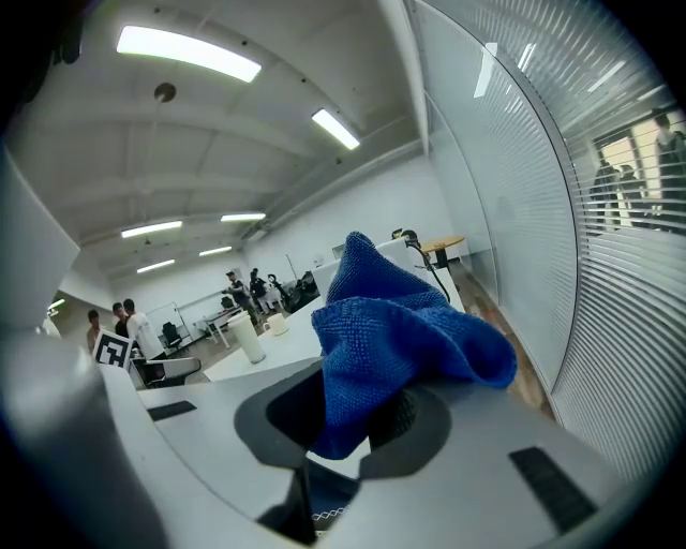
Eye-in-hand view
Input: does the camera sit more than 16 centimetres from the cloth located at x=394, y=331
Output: nope
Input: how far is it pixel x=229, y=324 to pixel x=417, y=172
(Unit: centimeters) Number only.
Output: 408
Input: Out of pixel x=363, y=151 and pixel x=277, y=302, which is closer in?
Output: pixel x=363, y=151
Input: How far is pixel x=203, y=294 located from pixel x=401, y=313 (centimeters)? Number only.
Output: 614
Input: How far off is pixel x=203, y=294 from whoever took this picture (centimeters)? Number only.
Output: 410
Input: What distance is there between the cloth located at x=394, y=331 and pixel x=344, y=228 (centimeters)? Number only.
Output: 423
